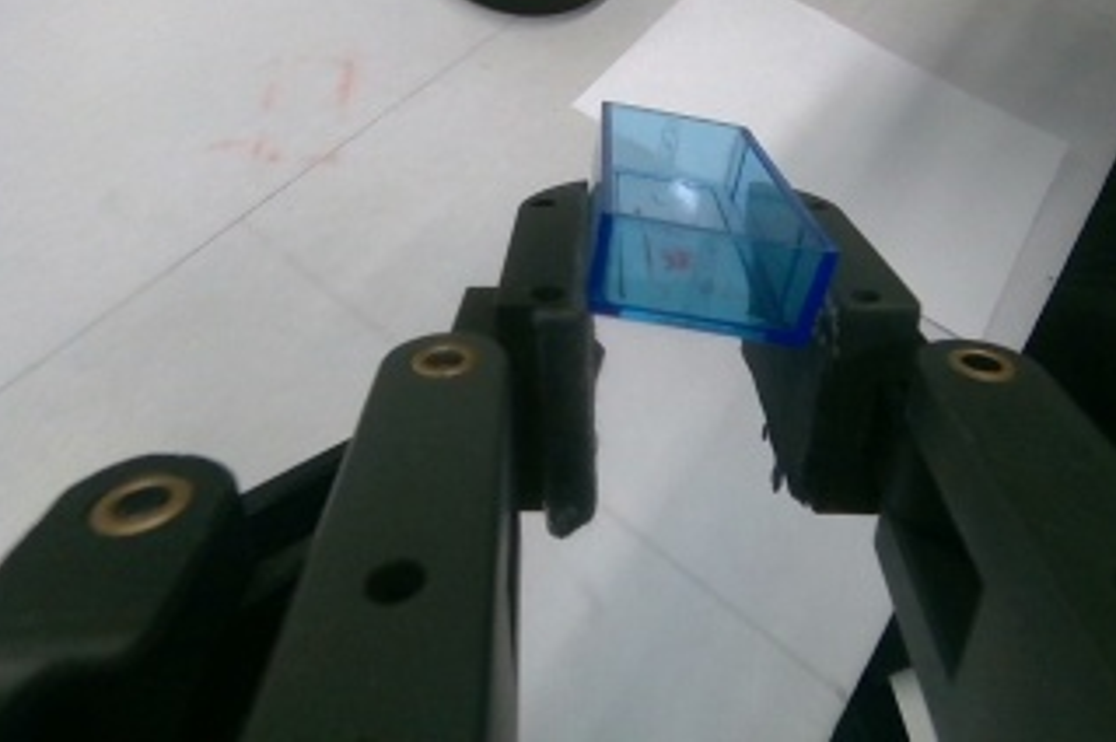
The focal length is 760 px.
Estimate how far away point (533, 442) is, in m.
0.086
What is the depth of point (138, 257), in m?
0.202
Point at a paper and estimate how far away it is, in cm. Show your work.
Location: (935, 169)
Endpoints: (654, 25), (1020, 245)
Span in pixels = sqrt((1020 - 654)**2 + (245 - 25)**2) = 427 px
Actual span ~ 14.8 cm
Distance = focal length * actual span / span in pixels = 760 * 14.8 / 427 = 26.3 cm
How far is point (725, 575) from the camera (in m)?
0.183
